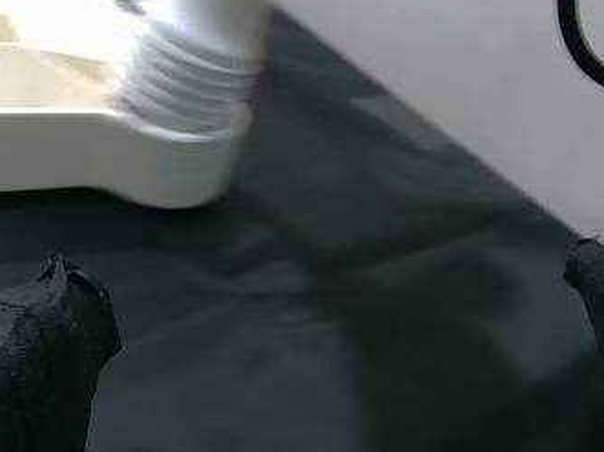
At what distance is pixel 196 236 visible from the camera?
1.008ft

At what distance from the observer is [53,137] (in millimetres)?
281

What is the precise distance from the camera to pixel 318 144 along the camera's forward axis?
0.416 m

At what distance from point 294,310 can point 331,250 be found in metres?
0.049

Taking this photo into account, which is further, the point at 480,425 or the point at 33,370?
the point at 480,425

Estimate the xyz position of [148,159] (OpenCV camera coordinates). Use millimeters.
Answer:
(-61, -27, 297)

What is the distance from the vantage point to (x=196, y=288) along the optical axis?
0.283 m

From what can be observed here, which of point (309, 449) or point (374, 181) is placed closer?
point (309, 449)

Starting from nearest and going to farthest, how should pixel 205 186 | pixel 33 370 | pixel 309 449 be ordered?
1. pixel 33 370
2. pixel 309 449
3. pixel 205 186

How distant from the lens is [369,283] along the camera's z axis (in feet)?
1.057

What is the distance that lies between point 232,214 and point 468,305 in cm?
11.2

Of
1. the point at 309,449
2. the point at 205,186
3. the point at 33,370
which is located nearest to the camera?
the point at 33,370

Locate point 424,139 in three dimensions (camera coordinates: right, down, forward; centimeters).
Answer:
(7.7, -5.5, 46.9)

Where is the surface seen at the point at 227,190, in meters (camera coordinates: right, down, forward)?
(-0.035, -0.016, 0.344)

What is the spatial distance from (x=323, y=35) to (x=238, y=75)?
0.899 feet

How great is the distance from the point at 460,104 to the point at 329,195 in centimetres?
15.0

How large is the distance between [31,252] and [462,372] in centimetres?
17.0

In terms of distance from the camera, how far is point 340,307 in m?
0.303

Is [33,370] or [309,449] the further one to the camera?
[309,449]

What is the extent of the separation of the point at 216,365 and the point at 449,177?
22.7cm

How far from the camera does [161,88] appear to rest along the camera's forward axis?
287mm

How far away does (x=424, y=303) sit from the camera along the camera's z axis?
0.324 m

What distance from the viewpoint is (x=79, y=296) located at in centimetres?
9.3
